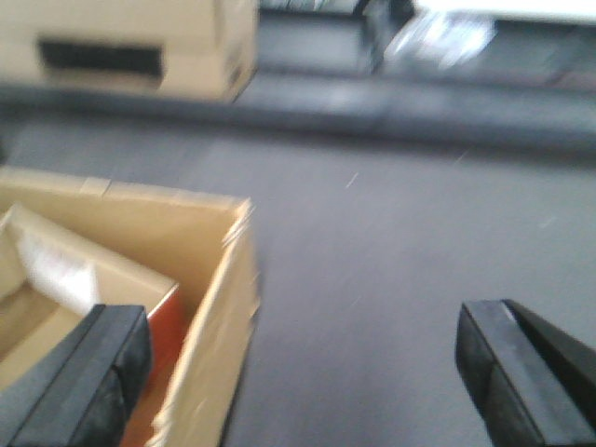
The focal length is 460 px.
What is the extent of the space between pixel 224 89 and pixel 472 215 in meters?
0.488

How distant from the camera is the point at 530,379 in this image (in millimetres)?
81

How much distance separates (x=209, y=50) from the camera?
796 millimetres

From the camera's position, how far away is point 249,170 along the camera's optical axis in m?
0.788

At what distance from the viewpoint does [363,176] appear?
0.785 metres

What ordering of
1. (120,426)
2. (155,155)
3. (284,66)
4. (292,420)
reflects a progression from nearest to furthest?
(120,426), (292,420), (155,155), (284,66)

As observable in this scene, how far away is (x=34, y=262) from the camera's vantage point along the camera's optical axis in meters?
0.495

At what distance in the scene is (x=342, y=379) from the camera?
0.496 meters

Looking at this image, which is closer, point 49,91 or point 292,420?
point 292,420

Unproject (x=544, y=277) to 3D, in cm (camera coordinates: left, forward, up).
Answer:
(-32.7, 61.5, -9.1)

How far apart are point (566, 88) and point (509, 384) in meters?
1.138

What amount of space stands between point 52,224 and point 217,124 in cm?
43.6

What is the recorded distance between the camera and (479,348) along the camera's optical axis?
3.68 inches

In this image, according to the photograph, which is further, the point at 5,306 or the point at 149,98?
the point at 149,98

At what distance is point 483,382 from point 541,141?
2.690ft

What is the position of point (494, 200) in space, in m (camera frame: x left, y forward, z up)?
(-0.315, 0.743, 0.014)

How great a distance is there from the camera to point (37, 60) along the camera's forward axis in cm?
84.1

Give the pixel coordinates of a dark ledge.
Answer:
(372, 103)
